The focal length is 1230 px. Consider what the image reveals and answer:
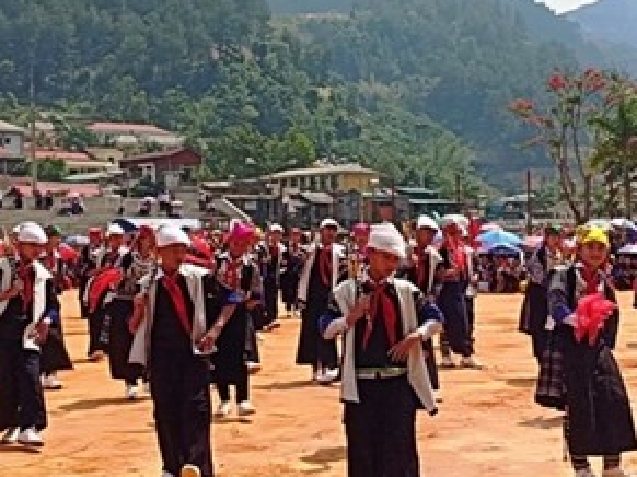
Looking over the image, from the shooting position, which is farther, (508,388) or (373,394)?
(508,388)

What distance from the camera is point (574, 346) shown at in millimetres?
7793

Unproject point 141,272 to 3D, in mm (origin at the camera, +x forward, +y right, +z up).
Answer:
(11726, -1681, -324)

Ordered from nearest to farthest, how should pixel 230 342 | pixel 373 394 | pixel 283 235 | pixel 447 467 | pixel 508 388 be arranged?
pixel 373 394
pixel 447 467
pixel 230 342
pixel 508 388
pixel 283 235

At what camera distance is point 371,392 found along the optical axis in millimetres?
6595

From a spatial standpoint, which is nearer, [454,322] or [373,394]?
[373,394]

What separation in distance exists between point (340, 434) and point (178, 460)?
7.90 feet

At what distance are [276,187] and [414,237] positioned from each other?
6740 centimetres

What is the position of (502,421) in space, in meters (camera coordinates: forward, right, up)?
(10.52, 1.59, -1.58)

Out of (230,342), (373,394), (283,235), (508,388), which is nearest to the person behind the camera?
(373,394)

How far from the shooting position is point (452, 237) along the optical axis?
13.5 metres

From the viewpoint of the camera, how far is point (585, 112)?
55593 millimetres

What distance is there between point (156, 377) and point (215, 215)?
51.8m

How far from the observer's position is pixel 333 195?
7107 cm

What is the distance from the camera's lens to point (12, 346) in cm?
948

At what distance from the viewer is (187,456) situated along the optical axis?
25.2ft

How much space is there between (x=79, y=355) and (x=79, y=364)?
1.34m

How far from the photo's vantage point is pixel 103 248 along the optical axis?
16917 millimetres

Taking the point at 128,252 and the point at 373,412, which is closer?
the point at 373,412

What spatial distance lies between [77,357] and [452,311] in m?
5.79

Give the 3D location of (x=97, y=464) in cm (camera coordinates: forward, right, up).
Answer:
(871, -157, -161)

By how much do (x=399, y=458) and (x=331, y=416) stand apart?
4.44 meters

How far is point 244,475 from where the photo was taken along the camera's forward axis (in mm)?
8205
